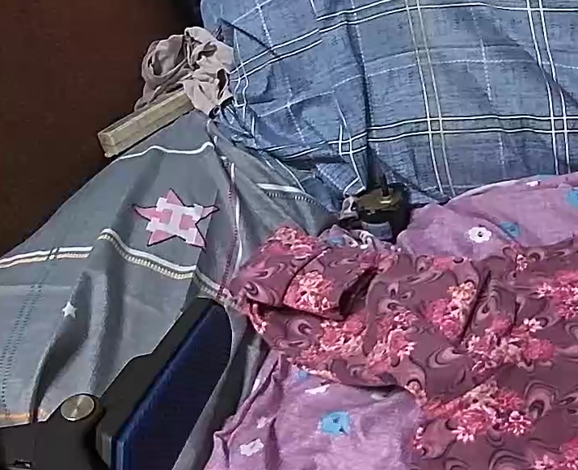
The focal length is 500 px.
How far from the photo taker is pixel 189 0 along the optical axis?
0.737 metres

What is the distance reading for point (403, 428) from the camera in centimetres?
31.1

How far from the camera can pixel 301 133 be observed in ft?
1.971

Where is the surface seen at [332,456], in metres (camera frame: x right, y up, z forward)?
(0.021, -0.150, 0.315)

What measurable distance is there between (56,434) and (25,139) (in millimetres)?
555

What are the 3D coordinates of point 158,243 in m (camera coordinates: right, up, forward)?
(-0.127, -0.011, 0.471)

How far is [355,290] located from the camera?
1.466 ft

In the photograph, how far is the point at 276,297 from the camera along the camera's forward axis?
43.5 centimetres

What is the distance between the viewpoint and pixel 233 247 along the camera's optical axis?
493 millimetres

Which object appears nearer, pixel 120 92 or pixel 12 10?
pixel 12 10

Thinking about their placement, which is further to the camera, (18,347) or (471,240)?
(471,240)

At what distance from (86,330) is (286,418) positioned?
16.6 centimetres

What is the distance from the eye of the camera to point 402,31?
0.533 metres

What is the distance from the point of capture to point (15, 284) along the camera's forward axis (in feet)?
1.378

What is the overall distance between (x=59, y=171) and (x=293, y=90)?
317 millimetres

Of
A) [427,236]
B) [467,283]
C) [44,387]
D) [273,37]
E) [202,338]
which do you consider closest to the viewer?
[202,338]

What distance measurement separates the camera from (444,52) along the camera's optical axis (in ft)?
1.691

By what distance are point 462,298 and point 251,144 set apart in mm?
332

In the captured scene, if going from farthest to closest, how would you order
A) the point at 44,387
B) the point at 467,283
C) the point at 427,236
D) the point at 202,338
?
the point at 427,236
the point at 467,283
the point at 44,387
the point at 202,338

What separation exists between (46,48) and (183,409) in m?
0.600

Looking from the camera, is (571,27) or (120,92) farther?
(120,92)

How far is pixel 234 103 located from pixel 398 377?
42.9cm

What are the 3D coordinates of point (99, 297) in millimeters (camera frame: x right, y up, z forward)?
(-157, -54, 387)
